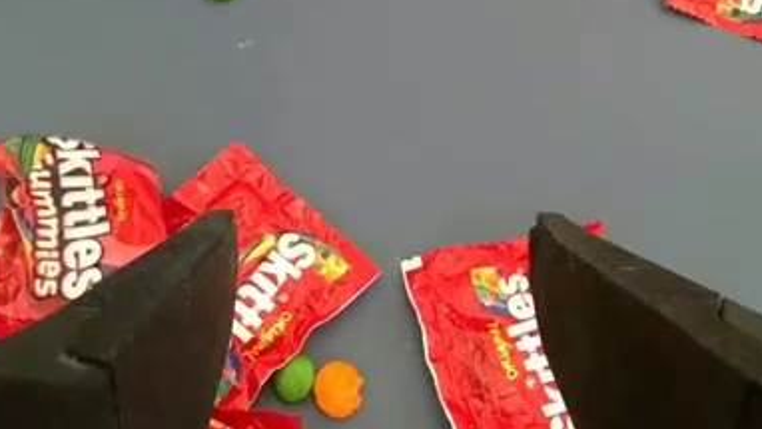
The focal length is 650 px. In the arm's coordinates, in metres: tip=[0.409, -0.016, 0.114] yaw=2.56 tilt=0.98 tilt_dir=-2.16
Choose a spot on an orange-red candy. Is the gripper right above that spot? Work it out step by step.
Orange-red candy: at (340, 380)
Where the gripper would land: (362, 395)
Gap right in the image ≈ -0.008 m
Gap up in the image ≈ 0.004 m
Image right, in the arm's axes = (cos(yaw), sin(yaw)) = (cos(2.56), sin(2.56)) = (-0.836, 0.549)
Image up, in the arm's axes = (-sin(yaw), cos(yaw)) = (-0.549, -0.836)
Move = gap right × image right + gap up × image up = -0.008 × (-0.836, 0.549) + 0.004 × (-0.549, -0.836) = (0.004, -0.008) m
Target = tip + move = (0.409, -0.016) + (0.004, -0.008) = (0.413, -0.024) m
Length of the move = √(0.004² + (-0.008)²) = 0.009 m
Lined up (within 0.02 m)? 0.009 < 0.02, so yes
